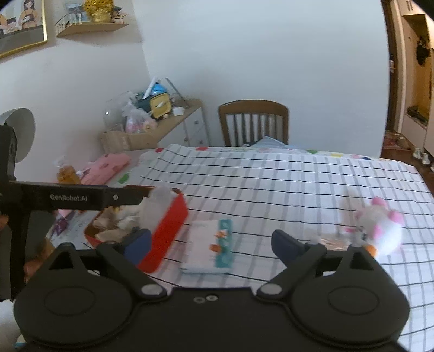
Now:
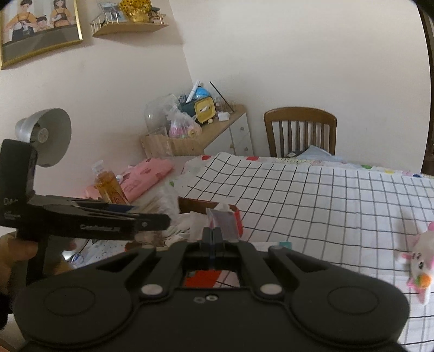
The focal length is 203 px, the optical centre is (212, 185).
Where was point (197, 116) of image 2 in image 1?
[152, 111]
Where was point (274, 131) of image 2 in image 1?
[228, 123]
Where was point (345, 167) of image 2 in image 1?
[290, 152]
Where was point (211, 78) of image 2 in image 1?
[168, 74]
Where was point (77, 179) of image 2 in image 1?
[41, 177]
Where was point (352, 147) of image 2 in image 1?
[307, 136]
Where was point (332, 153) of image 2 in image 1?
[285, 143]
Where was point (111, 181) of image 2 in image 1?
[71, 174]
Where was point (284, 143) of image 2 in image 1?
[238, 134]
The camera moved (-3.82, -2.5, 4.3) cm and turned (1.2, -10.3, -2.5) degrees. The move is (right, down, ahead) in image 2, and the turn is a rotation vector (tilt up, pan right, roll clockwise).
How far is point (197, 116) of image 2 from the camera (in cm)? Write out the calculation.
In image 1: (152, 111)
Lens distortion: too large to triangulate
Depth ≈ 104.2 cm
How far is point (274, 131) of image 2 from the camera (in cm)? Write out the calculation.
In image 1: (228, 123)
Lens distortion: small
With the camera's turn undone = (228, 123) rotated by (-1.2, 10.3, 2.5) degrees = (268, 127)
Parallax in x = 268 - 274 = -6 px, too small to triangulate
Depth ≈ 121.1 cm
